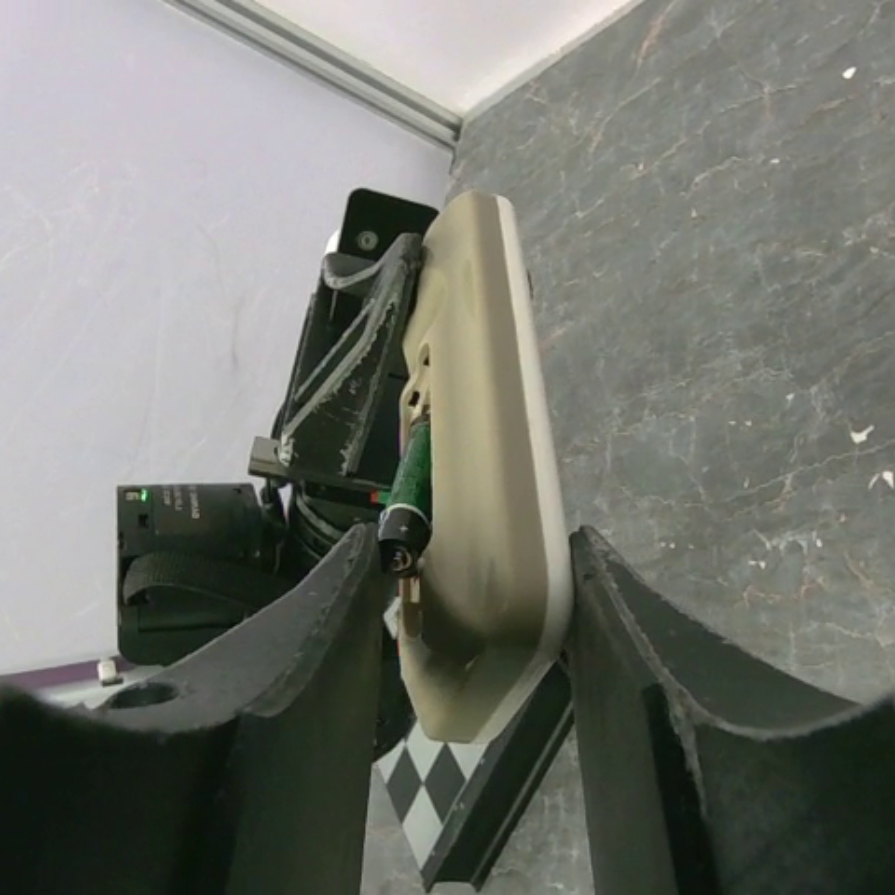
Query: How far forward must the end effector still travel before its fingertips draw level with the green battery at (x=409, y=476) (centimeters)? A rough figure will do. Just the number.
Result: 2
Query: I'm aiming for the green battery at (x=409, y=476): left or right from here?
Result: left
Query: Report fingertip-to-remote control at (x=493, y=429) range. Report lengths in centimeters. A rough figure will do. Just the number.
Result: 2
